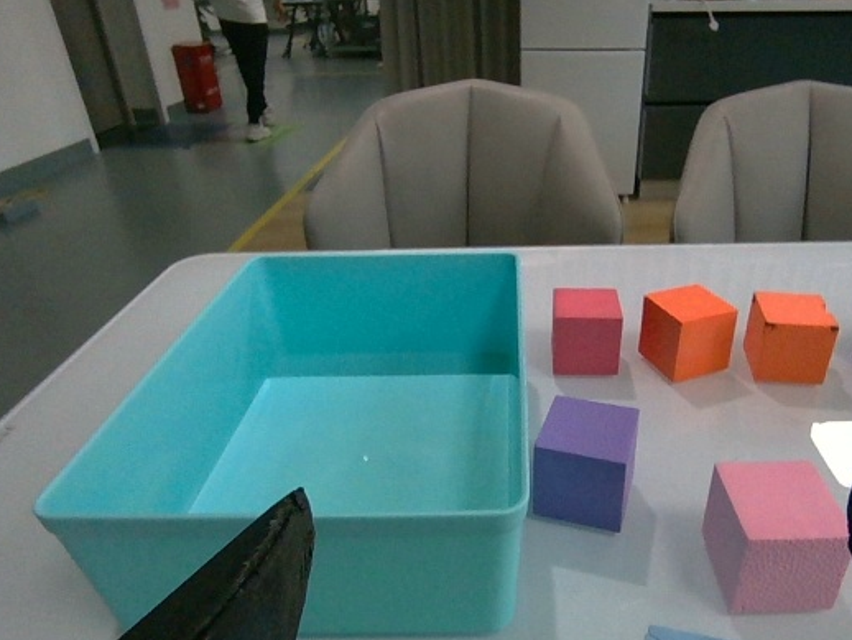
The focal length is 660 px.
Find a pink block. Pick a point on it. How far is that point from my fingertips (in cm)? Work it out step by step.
Where the fingertips would meet: pixel (560, 483), depth: about 10.2 cm
Pink block: pixel (589, 318), depth: about 55.6 cm
Forward = object depth - fingertip depth = 55.6 - 10.2 = 45.4 cm
Right of the fingertips: about 6.4 cm
Down from the fingertips: about -4.4 cm
Straight-line distance = sqrt(forward^2 + right^2 + down^2) = sqrt(45.4^2 + 6.4^2 + (-4.4)^2) = 46.1 cm
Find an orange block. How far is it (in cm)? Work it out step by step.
Pixel: (688, 323)
Opposite edges: (682, 378), (693, 285)
Size in pixels = sqrt((693 - 682)^2 + (378 - 285)^2) = 94 px
True size: about 8.5 cm
Depth = focal length * true size / size in pixels = 660 * 8.5 / 94 = 59.7 cm
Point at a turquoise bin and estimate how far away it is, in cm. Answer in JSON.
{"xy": [359, 380], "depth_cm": 58.5}
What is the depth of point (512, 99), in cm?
102.3
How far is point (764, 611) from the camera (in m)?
0.368
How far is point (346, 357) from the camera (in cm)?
60.9
